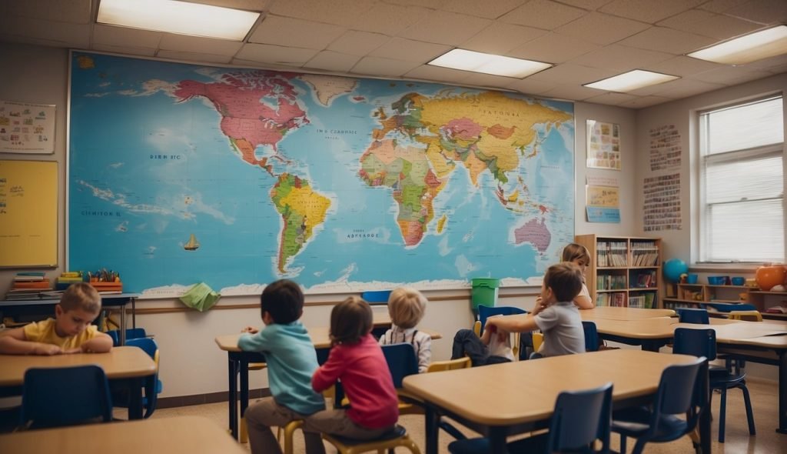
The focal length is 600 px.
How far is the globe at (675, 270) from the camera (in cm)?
690.2
